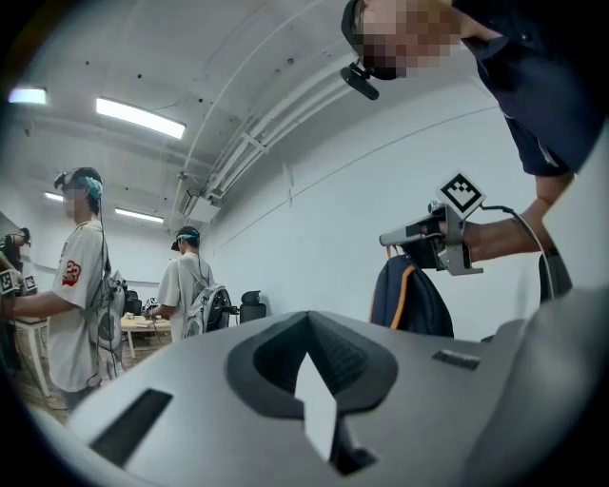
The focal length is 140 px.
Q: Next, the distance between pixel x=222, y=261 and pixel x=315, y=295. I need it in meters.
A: 2.30 m
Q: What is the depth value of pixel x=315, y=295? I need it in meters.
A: 1.24 m
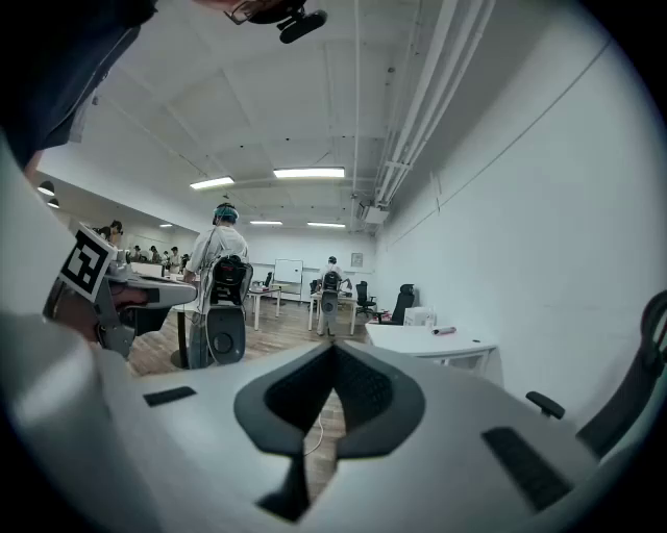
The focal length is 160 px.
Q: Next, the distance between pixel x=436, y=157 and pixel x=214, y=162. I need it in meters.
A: 4.62 m
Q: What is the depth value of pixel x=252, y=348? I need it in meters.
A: 2.04 m
